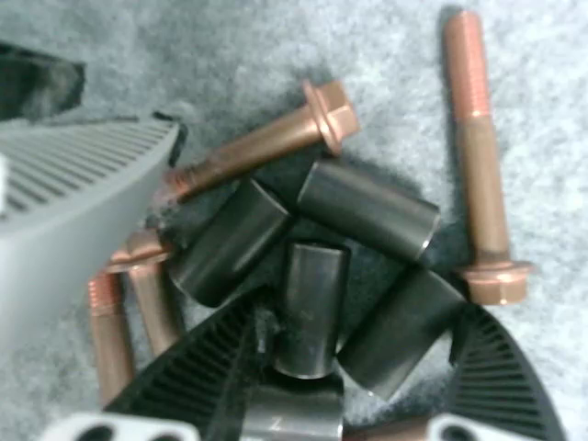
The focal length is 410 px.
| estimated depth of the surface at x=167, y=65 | 0.131 m |
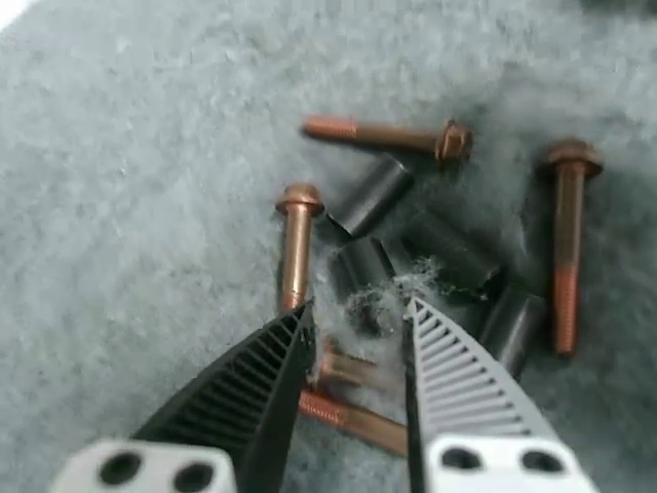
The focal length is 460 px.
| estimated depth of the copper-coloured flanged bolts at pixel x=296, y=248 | 0.183 m |
